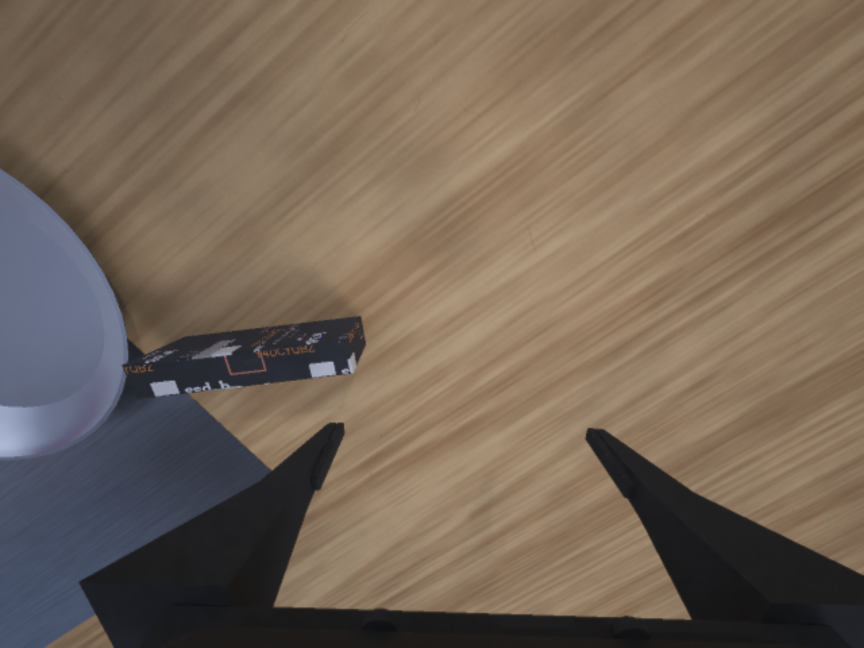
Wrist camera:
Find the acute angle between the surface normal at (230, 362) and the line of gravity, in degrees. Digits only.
1

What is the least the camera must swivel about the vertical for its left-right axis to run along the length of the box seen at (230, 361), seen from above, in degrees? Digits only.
6

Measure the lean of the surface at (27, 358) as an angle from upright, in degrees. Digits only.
90

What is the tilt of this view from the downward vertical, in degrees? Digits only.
17

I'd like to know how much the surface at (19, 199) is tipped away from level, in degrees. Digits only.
32

